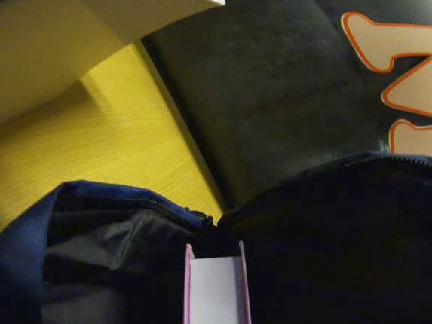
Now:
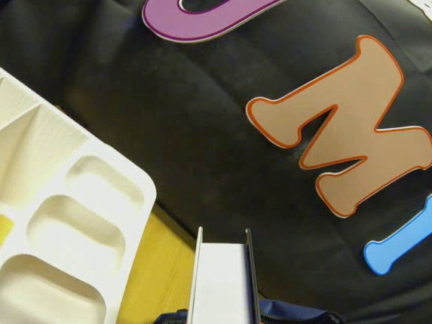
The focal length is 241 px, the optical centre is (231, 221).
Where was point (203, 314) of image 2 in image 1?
moved
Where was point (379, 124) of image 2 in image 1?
out of view
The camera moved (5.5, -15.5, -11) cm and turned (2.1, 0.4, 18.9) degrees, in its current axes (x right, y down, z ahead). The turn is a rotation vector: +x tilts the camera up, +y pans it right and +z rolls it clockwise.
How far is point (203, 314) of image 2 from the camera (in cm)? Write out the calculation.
Same point in image 1: it moved, so can't triangulate
Estimated depth: about 11.9 cm
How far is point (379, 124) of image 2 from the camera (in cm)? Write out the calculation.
Same point in image 1: out of view, so can't triangulate
Estimated depth: about 31.5 cm
